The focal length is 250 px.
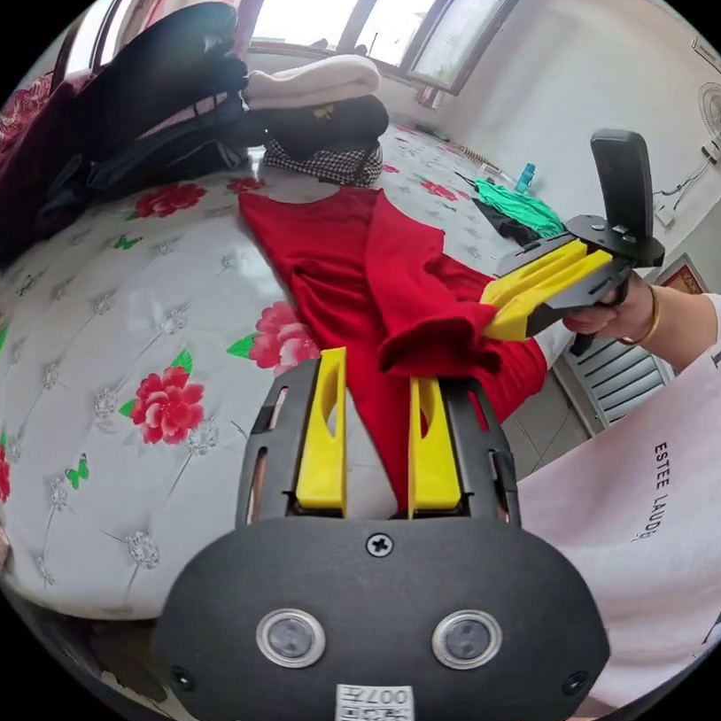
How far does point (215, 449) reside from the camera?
0.211 meters

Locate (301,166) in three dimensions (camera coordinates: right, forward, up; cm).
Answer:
(-16.1, 50.7, 48.5)

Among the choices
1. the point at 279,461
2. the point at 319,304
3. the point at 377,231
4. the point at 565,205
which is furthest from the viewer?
the point at 565,205

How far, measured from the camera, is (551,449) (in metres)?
1.413

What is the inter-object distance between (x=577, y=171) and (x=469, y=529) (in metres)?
2.207

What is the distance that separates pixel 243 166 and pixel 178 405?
617mm

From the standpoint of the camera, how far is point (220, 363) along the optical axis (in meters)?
0.258

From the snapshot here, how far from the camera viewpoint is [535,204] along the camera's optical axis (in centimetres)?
79.4

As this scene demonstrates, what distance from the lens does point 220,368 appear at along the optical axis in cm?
25.6

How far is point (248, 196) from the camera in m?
0.364

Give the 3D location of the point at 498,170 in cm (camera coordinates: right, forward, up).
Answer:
(107.8, 145.0, 153.9)

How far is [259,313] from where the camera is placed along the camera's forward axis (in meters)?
0.303

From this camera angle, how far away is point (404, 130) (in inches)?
53.42

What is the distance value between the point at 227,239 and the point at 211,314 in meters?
0.156

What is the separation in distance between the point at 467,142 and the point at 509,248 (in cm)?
185.3

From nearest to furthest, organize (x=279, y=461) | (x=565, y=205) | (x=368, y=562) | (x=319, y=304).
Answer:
(x=368, y=562) → (x=279, y=461) → (x=319, y=304) → (x=565, y=205)

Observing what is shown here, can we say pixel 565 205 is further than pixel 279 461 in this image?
Yes

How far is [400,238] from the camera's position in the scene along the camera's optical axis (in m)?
0.442

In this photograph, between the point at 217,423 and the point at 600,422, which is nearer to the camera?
the point at 217,423

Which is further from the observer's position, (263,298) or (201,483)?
(263,298)

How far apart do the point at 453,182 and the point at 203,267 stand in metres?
1.056

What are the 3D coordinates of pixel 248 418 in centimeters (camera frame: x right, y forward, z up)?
(-11.4, 23.8, -5.9)

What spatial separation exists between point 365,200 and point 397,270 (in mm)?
249
